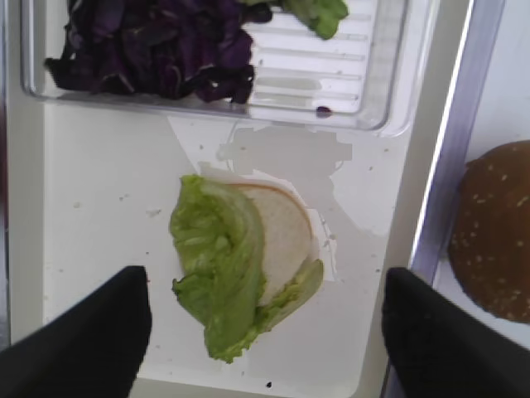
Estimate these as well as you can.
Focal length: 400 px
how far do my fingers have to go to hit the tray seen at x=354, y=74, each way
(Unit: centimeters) Right: 5.3 centimeters / up: 4.7 centimeters / forward: 15.3 centimeters.
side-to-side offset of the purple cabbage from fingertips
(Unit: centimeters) Left: 5.5 centimeters.
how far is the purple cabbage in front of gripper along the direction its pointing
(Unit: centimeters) About 14.7 centimeters.
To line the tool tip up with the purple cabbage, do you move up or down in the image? Up.
